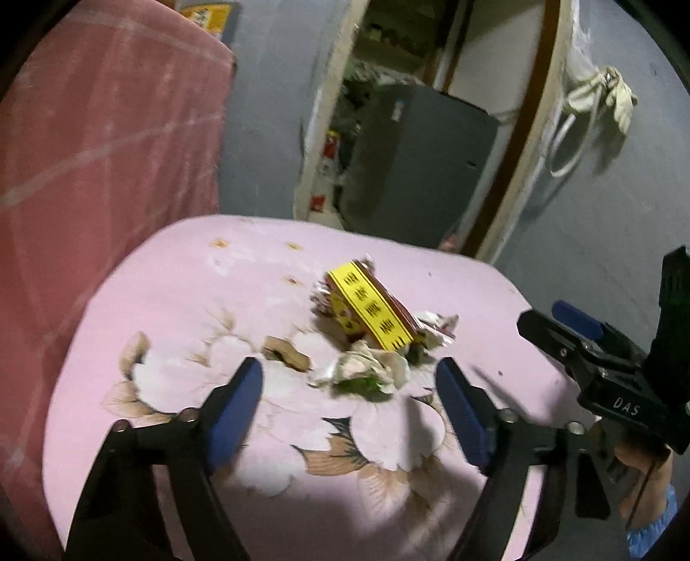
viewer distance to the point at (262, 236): 9.1 inches.
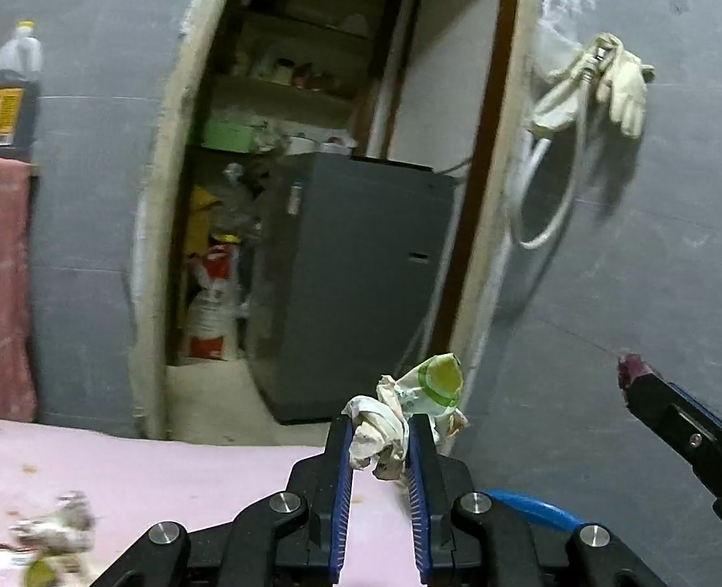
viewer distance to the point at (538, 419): 32.4 inches.
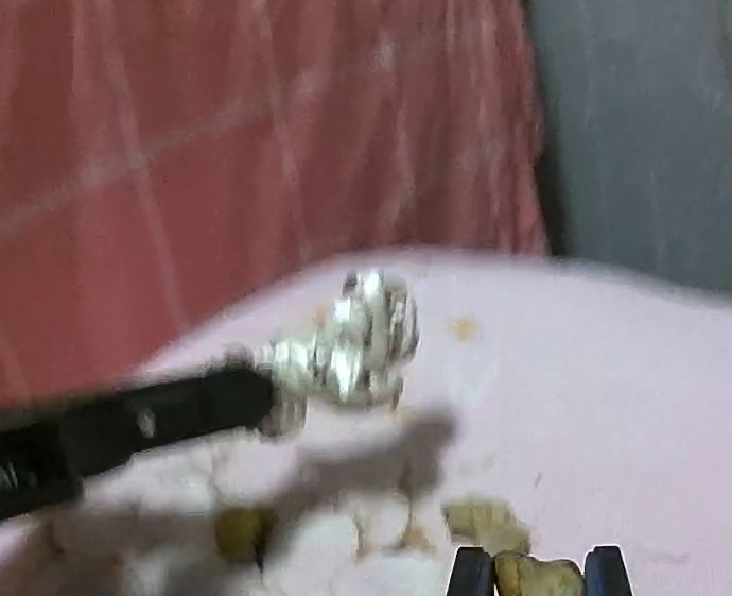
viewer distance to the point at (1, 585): 7.7 inches.
